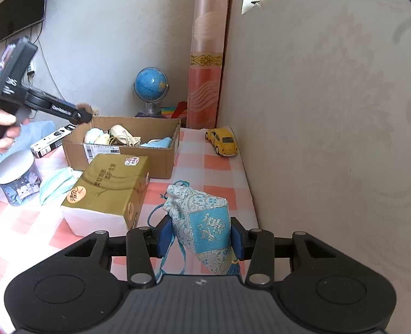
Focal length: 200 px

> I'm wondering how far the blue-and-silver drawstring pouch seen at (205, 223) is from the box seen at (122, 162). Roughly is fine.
approx. 0.22 metres
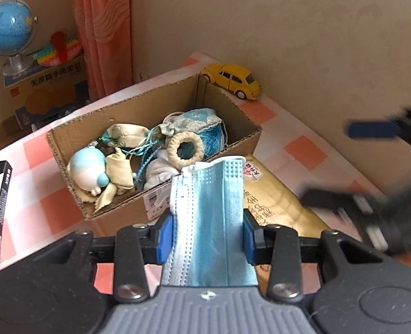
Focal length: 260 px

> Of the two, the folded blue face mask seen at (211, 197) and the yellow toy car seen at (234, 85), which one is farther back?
the yellow toy car
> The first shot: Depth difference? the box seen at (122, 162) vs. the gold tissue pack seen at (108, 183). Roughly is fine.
approx. 0.04 metres
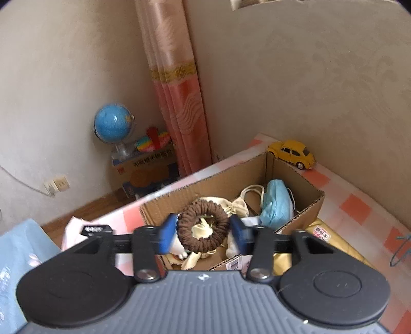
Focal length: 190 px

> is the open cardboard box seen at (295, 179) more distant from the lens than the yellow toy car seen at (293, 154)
no
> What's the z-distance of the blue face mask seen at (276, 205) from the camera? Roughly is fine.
approx. 0.25 metres
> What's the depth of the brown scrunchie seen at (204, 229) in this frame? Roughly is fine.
approx. 0.24 metres
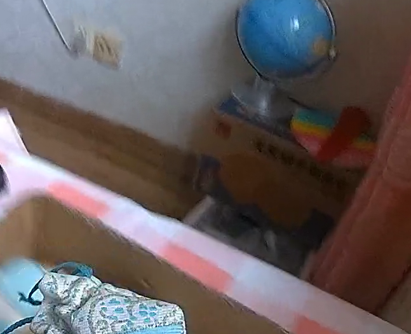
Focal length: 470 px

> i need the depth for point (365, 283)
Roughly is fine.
approx. 0.78 metres
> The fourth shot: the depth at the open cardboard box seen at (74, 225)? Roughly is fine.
approx. 0.27 metres
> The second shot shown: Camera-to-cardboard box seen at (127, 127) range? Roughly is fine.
approx. 0.30 metres
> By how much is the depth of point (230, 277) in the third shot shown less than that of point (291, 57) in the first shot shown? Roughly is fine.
0.16 metres
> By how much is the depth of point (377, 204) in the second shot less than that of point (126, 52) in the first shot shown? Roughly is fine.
0.97 metres
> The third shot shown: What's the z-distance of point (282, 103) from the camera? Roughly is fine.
approx. 0.41 metres
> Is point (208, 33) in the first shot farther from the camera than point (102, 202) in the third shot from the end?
yes
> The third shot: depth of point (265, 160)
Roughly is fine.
approx. 0.32 metres
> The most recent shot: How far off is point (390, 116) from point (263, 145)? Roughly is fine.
approx. 0.29 metres
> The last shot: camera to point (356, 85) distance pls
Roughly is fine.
approx. 1.06 metres
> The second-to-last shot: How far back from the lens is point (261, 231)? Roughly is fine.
approx. 0.10 metres
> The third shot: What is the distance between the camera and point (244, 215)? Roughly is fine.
approx. 0.27 metres
